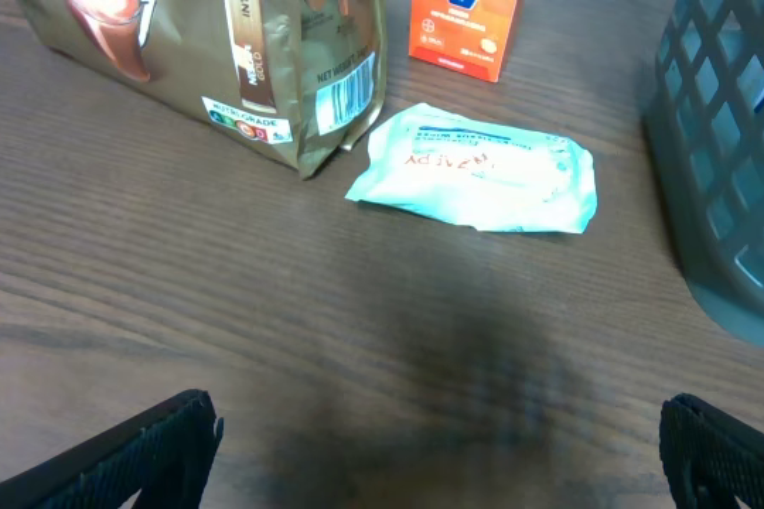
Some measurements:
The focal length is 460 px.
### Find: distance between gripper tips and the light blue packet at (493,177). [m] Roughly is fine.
My estimate: 0.16 m.

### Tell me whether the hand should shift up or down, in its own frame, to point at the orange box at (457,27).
You'd move up.

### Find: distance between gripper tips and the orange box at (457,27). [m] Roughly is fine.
My estimate: 0.28 m.

